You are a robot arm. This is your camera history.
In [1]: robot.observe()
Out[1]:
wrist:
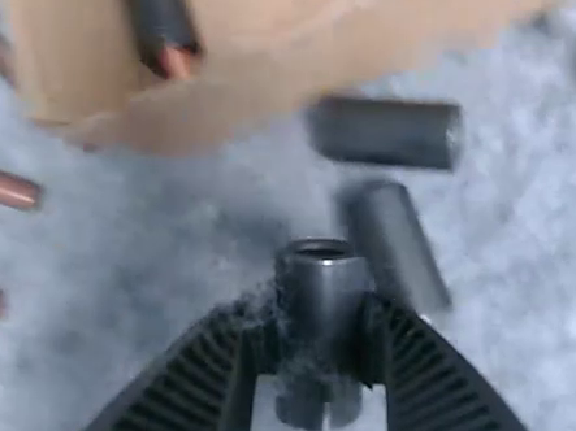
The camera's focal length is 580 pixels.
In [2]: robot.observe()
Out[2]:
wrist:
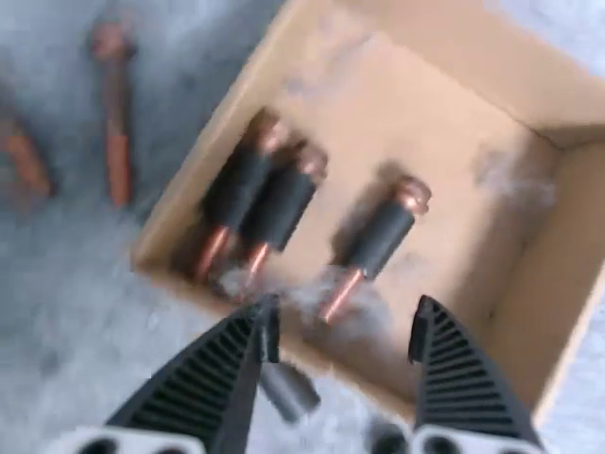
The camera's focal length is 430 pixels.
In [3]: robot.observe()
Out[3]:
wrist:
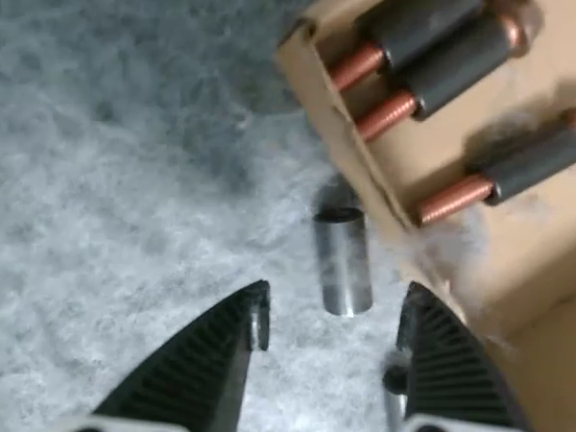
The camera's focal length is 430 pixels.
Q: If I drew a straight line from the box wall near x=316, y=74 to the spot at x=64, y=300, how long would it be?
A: 0.105 m.
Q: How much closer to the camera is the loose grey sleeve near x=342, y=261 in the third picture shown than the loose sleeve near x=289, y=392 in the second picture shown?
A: 0.029 m.
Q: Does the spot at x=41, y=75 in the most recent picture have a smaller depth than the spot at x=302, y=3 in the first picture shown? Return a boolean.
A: True
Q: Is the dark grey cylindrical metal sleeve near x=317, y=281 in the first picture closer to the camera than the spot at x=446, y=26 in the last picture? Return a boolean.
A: True
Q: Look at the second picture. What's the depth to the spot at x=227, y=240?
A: 0.175 m.
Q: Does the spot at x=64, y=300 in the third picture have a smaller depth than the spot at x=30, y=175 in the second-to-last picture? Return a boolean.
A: True
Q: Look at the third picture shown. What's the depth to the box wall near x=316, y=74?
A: 0.107 m.
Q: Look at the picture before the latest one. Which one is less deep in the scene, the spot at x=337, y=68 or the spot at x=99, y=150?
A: The spot at x=99, y=150.
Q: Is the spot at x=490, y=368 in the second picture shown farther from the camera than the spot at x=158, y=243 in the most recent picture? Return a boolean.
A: False
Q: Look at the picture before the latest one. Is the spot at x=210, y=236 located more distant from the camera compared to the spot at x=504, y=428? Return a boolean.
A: True
